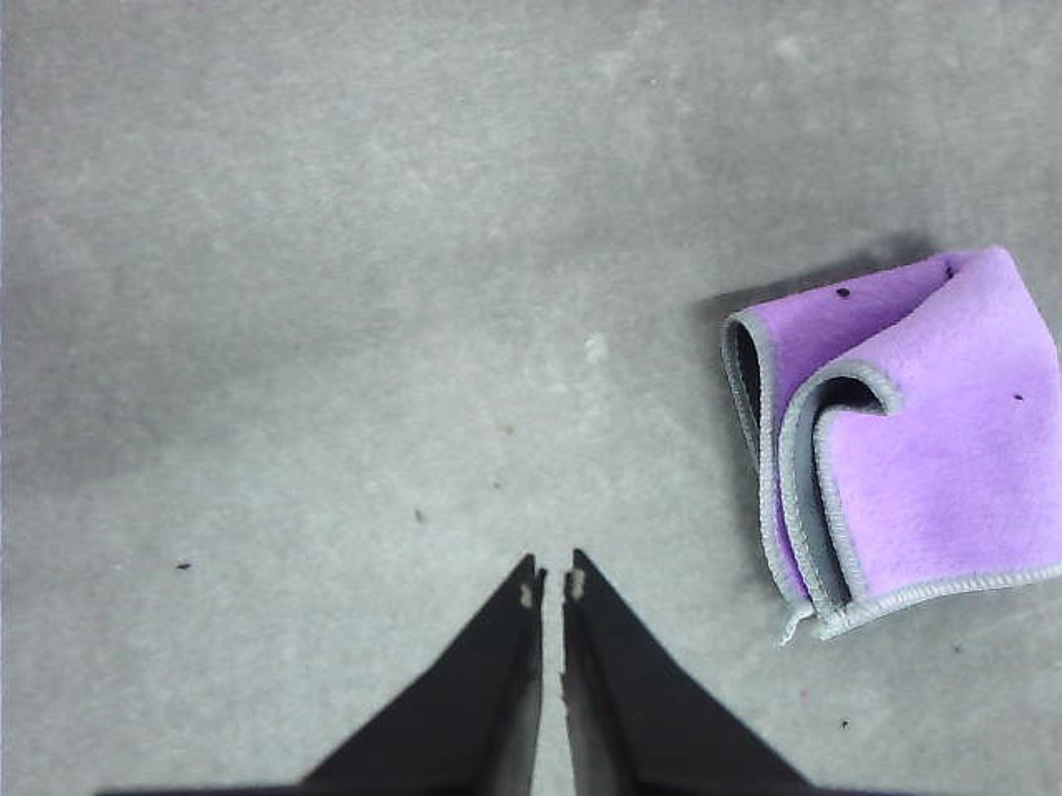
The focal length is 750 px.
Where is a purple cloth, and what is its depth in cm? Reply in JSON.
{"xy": [898, 393], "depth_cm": 23.1}
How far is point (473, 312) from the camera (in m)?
0.27
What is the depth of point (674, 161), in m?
0.29
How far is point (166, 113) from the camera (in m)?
0.25
